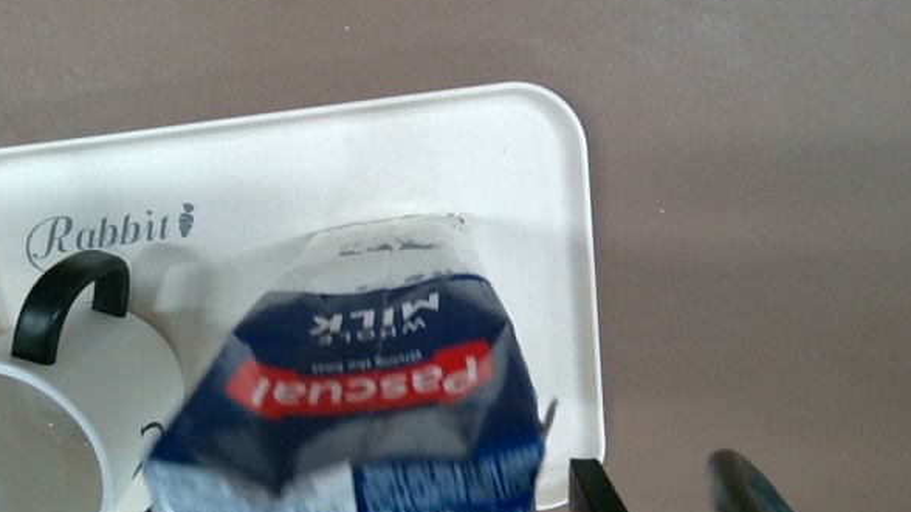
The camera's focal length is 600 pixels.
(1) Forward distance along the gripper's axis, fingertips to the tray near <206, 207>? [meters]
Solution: 0.135 meters ahead.
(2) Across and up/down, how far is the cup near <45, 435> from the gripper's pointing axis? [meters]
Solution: It's 0.181 meters left and 0.047 meters down in the gripper's frame.
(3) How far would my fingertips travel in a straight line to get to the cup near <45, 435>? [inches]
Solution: 9.0 inches from the fingertips.
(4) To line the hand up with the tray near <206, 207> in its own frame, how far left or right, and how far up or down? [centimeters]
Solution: You'd move 9.7 centimeters left and 6.6 centimeters up.
